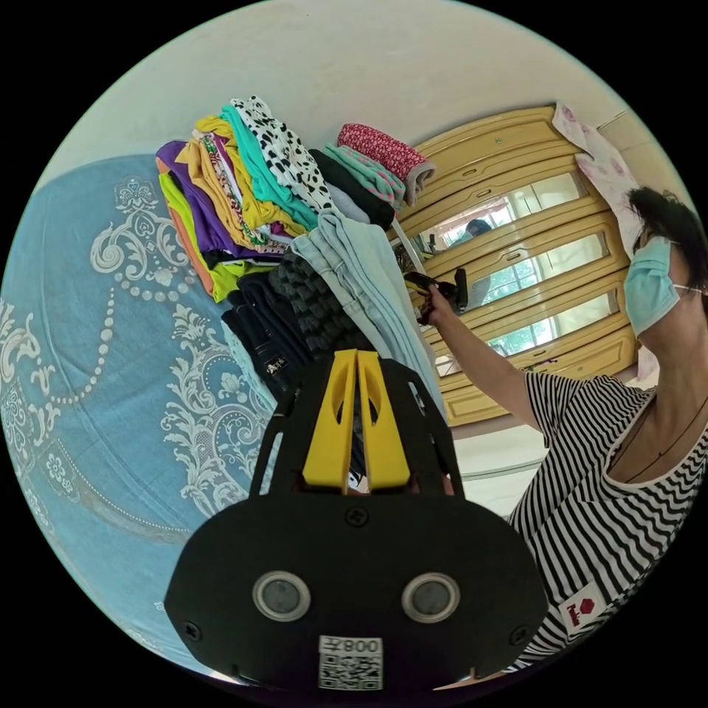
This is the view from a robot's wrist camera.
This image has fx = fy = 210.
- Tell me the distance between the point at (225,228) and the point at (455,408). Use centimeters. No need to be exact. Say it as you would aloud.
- three hundred twenty-four centimetres
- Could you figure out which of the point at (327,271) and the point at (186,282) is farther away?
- the point at (186,282)
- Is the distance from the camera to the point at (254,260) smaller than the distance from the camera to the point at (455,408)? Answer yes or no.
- yes
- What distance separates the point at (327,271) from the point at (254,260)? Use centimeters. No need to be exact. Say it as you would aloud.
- thirty-four centimetres
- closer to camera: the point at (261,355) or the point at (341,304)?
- the point at (341,304)
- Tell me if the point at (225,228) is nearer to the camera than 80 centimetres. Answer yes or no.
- yes
